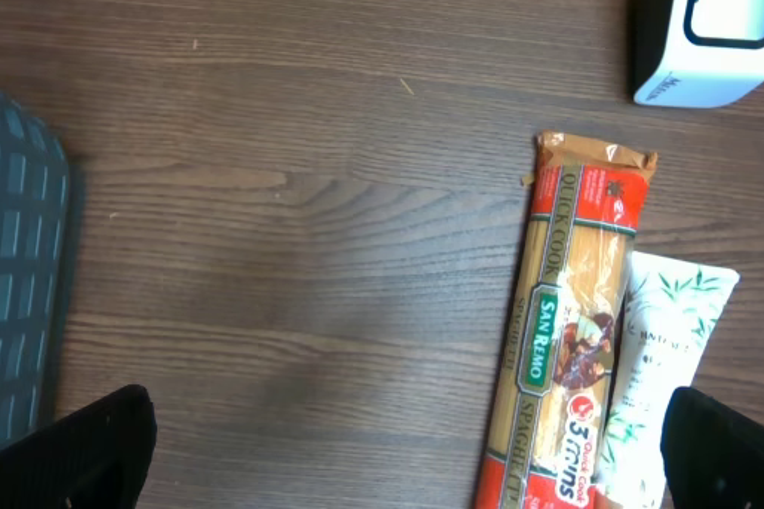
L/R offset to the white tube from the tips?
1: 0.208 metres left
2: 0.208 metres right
2
